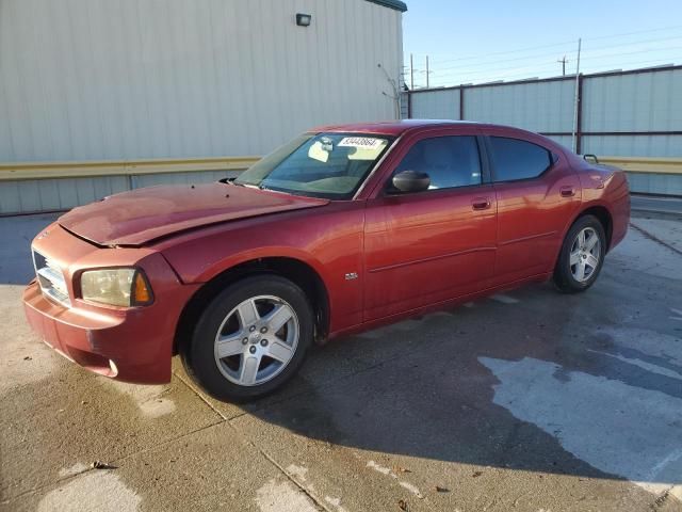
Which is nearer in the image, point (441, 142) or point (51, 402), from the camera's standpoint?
point (51, 402)

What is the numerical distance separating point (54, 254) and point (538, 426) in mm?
2821

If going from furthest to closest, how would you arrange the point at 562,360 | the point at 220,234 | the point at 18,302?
the point at 18,302 → the point at 562,360 → the point at 220,234

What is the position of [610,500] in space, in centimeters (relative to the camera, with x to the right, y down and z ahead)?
(117, 106, 258)

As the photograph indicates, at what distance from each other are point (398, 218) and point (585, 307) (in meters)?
2.28

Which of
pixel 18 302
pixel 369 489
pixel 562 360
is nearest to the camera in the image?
pixel 369 489

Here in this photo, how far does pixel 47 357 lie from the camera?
4066mm

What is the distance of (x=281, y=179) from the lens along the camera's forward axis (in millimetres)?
4336

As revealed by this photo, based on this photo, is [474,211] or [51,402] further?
[474,211]

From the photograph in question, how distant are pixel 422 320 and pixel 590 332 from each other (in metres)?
1.29

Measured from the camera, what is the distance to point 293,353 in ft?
11.6

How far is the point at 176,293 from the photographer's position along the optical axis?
301cm

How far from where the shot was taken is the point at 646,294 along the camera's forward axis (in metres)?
5.57

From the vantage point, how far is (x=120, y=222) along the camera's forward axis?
3.44 meters

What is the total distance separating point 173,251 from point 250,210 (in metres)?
0.66

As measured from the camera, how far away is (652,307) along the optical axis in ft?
17.0

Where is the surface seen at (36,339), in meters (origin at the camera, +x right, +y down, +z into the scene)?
(-2.25, 0.62, 4.39)

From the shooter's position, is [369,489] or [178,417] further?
[178,417]

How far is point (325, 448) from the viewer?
2994mm

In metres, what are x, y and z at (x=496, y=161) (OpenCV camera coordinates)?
(1.24, -0.75, 4.74)

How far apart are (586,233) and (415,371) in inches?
105

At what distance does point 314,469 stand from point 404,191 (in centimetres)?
188

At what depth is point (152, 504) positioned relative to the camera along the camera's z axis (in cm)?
256
